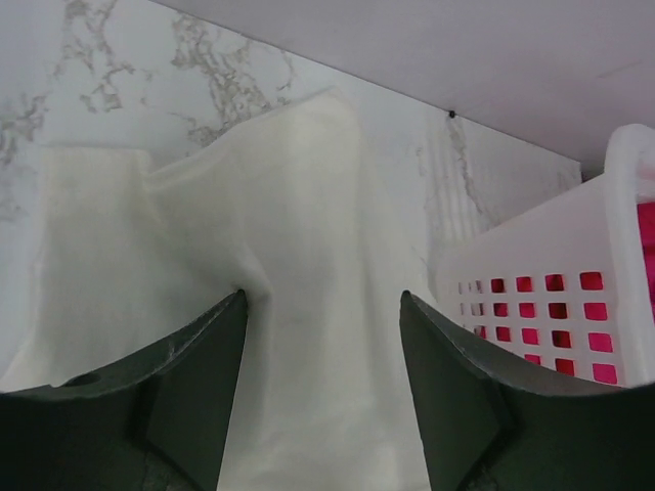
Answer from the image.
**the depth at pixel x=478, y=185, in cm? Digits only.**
26.6

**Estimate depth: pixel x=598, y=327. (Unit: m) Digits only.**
0.134

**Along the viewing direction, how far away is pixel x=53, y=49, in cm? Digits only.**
12.7

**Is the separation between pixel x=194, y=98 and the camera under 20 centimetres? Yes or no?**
yes

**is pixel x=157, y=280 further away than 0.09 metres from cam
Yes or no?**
yes

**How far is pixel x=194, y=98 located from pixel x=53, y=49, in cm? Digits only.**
4.6

